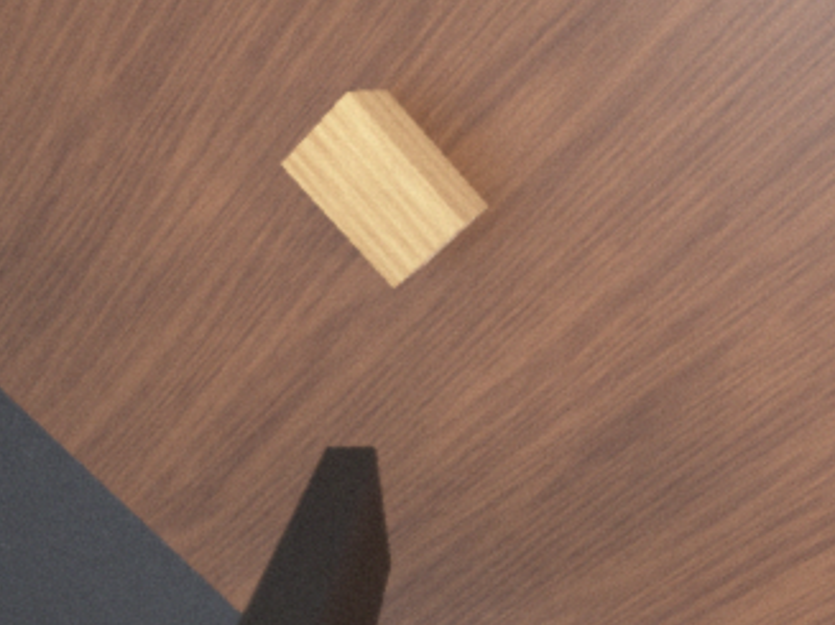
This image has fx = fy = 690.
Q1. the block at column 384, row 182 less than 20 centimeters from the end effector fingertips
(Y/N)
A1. Y.

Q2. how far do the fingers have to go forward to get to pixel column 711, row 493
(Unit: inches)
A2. 3.2 inches.

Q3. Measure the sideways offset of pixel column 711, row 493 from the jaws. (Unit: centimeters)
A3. 3.9 centimeters right.

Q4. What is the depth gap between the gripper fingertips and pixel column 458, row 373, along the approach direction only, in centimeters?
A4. 9.9 centimeters.

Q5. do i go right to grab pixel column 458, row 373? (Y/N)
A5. N.

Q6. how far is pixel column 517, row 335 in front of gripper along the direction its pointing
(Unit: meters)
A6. 0.097 meters.

